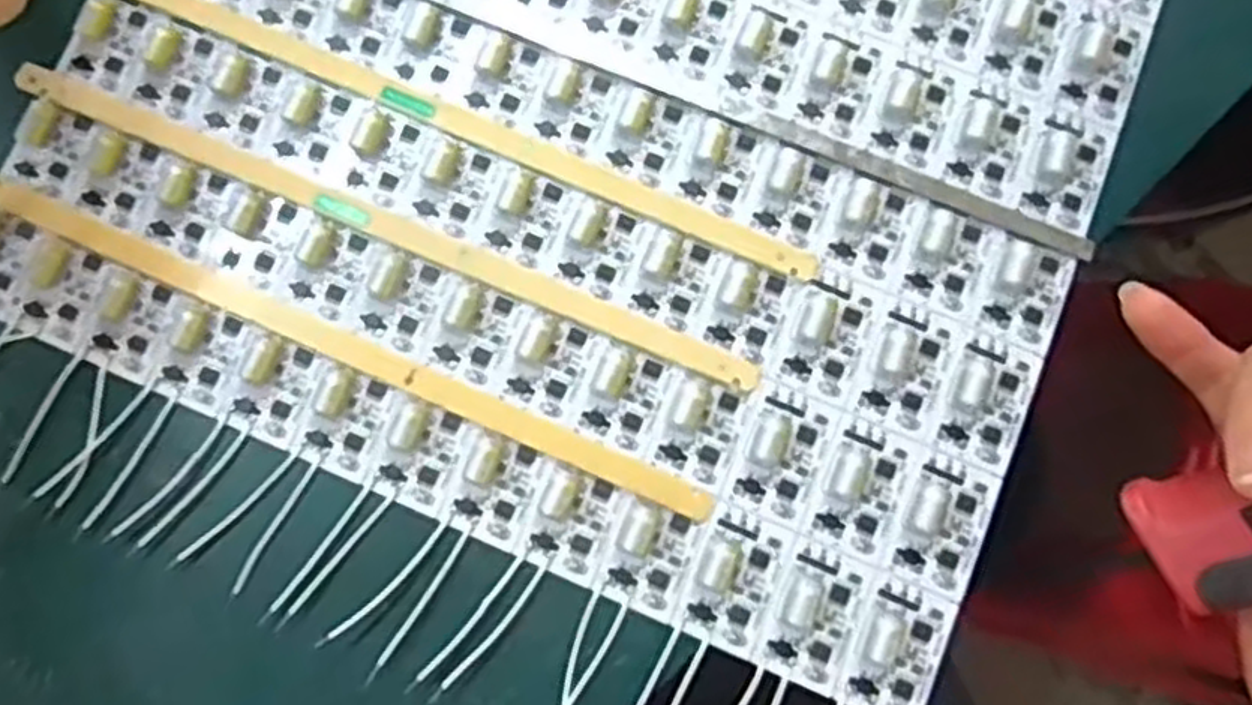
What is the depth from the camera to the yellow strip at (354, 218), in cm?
27.8
